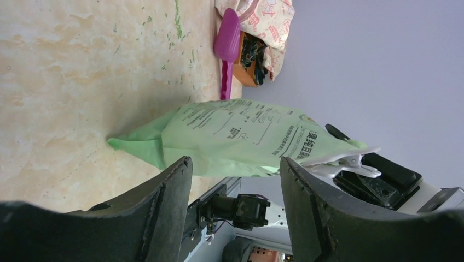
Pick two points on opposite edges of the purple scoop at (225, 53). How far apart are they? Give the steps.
Actual size ~ 5.4 cm
Opposite edges: (215, 52), (237, 55)
Size in the image = sqrt((237 - 215)**2 + (55 - 52)**2) = 22 px
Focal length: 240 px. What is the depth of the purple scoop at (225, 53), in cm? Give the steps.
Distance from the camera = focal length * actual size / size in the image = 240 * 5.4 / 22 = 58.9 cm
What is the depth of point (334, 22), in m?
0.830
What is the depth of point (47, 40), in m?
0.214
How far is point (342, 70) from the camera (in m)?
0.833
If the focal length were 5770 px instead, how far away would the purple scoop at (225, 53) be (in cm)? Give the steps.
Distance from the camera = focal length * actual size / size in the image = 5770 * 5.4 / 22 = 1416.3 cm
